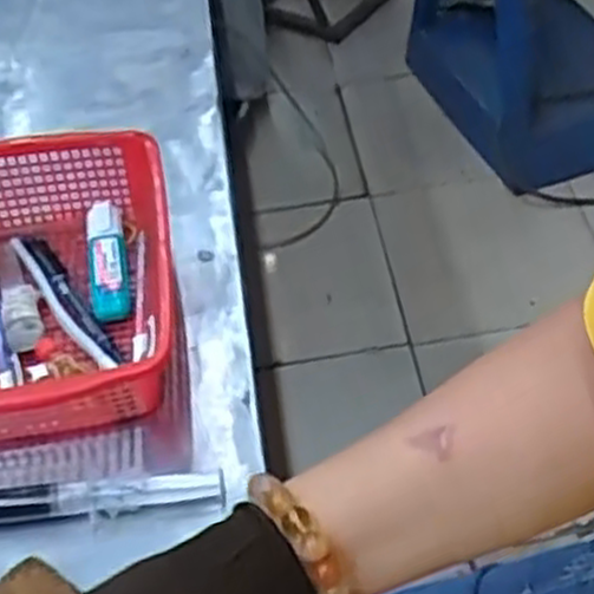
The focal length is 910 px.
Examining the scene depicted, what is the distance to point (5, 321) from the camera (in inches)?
23.17

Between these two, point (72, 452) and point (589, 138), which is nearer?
point (72, 452)

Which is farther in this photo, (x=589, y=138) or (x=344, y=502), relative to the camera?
(x=589, y=138)

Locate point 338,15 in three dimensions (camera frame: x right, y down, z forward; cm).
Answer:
(11.0, -73.8, 239.3)

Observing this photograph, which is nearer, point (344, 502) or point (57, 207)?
point (344, 502)

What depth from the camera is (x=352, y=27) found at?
2293 millimetres

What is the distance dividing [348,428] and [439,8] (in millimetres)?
999

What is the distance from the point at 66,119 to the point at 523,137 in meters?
1.231

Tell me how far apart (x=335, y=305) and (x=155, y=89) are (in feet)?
2.901

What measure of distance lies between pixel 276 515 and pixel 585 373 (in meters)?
0.140

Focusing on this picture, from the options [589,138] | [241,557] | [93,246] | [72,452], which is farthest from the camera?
[589,138]

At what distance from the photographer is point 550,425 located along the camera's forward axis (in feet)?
1.216

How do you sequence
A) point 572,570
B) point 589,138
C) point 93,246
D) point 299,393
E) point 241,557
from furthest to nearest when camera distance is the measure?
1. point 589,138
2. point 299,393
3. point 93,246
4. point 572,570
5. point 241,557

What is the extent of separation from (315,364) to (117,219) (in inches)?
36.24

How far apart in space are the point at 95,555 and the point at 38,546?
0.030 meters

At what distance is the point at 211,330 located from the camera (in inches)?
23.82

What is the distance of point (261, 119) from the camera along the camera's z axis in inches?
75.29

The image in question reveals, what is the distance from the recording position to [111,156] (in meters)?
0.649

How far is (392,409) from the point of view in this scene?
1510 mm

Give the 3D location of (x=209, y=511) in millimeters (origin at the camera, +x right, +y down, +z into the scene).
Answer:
(-48, 119, 509)

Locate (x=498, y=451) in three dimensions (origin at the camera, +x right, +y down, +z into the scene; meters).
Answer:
(0.084, 0.064, 0.371)

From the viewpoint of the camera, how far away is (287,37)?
2.220 m

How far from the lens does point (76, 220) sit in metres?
0.651
